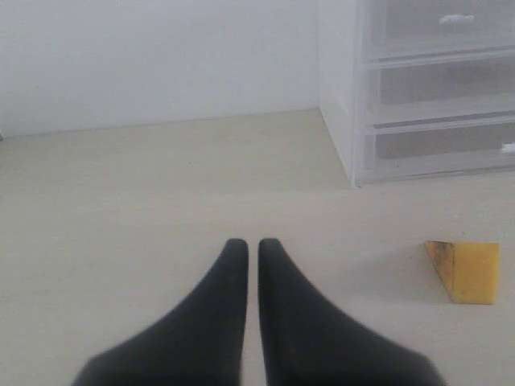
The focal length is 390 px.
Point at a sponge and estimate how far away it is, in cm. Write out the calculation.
Position in the image: (467, 271)
Edge pixels: (462, 242), (462, 303)
Apparent size = 303 − 242 = 61 px
Physical size ≈ 5.1 cm
Depth = focal length × physical size / apparent size = 390 × 5.1 / 61 = 32.6 cm
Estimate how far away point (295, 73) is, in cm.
64.9
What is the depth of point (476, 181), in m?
0.462
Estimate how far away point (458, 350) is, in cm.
28.9
